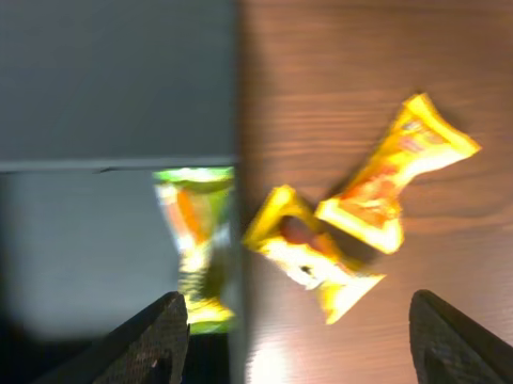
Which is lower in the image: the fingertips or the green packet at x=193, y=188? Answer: The fingertips
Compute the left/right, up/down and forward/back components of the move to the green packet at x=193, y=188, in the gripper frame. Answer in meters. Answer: Left by 0.08 m, down by 0.04 m, forward by 0.17 m
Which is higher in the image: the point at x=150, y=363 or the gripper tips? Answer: The gripper tips
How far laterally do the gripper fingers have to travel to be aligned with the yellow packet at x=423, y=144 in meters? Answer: Right by 0.10 m
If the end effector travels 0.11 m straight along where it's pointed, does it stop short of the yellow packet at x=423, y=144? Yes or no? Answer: Yes
